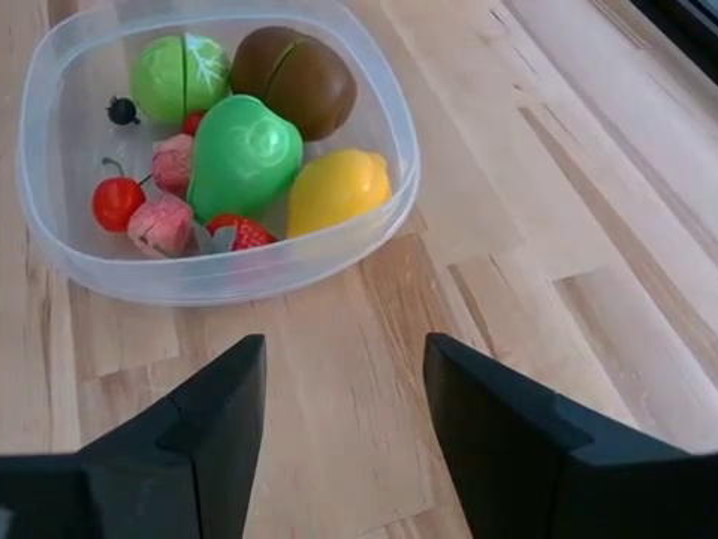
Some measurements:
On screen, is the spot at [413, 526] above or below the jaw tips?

Below

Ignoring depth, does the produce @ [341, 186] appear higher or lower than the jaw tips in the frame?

Higher

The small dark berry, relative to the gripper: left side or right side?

Left

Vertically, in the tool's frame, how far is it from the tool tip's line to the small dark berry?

Up by 45 mm

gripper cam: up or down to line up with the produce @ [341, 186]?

Up

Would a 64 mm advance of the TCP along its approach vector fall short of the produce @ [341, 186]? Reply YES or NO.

YES

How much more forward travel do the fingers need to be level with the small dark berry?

Roughly 182 mm

